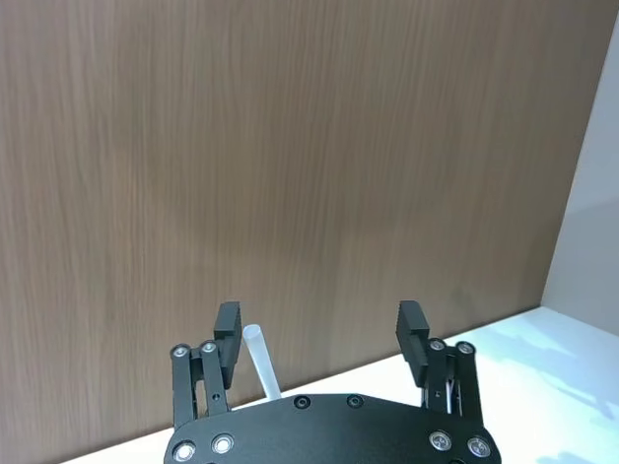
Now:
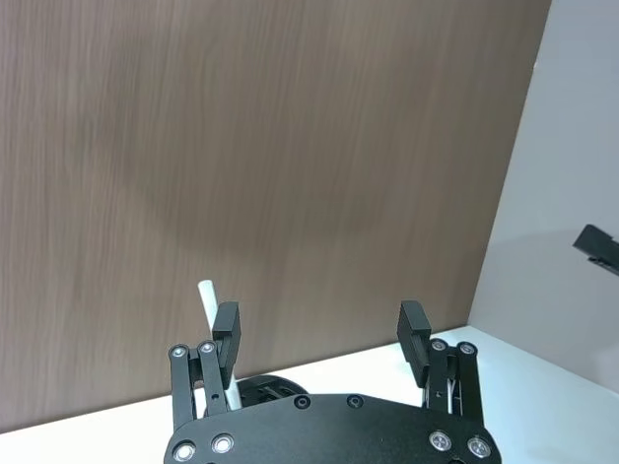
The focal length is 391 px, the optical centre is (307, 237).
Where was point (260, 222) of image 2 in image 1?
[308, 215]
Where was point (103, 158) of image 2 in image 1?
[123, 158]
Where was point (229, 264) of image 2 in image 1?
[275, 266]
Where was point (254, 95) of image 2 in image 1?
[291, 66]
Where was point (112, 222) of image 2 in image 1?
[141, 231]
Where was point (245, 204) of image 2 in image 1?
[290, 196]
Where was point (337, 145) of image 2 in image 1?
[390, 117]
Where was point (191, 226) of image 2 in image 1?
[230, 227]
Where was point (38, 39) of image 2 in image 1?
[30, 22]
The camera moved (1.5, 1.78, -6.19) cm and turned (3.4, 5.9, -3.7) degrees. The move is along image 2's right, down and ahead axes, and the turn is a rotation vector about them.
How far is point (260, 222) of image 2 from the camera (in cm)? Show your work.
In image 1: (308, 215)
Lens distortion: small
Corrected for the turn = (308, 215) rotated by (-3.4, -5.9, 3.7) degrees = (268, 237)
Disparity in y = 237 - 222 = 15 px
Pixels from centre = 237 - 237 = 0 px
Depth = (focal length * move down - pixels from centre * move ahead) / disparity = (391 * 1.78 - 0 * (-6.19)) / 15 = (695.98 - 0) / 15 = 695.98 / 15 = 46.4 cm
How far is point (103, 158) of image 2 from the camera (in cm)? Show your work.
In image 1: (123, 158)
Lens distortion: small
Corrected for the turn = (123, 158) rotated by (-3.4, -5.9, 3.7) degrees = (79, 165)
Disparity in x = 79 - 103 = -24 px
Pixels from centre = 79 - 307 = -228 px
Depth = (focal length * move right - pixels from centre * move ahead) / disparity = (391 * 1.5 - (-228) * (-6.19)) / (-24) = (586.5 - 1411.32) / (-24) = -824.82 / (-24) = 34.4 cm
